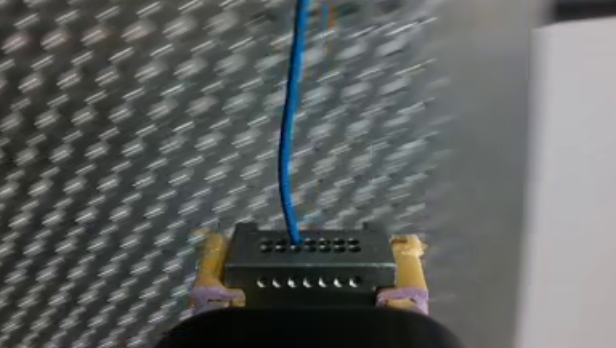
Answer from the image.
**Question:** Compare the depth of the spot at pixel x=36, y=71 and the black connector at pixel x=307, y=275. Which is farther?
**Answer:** The spot at pixel x=36, y=71.

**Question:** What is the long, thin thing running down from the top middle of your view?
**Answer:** A blue wire

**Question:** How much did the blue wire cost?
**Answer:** I can't tell the wire's price from this photo.

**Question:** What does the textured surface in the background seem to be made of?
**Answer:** Metal, by the look of it

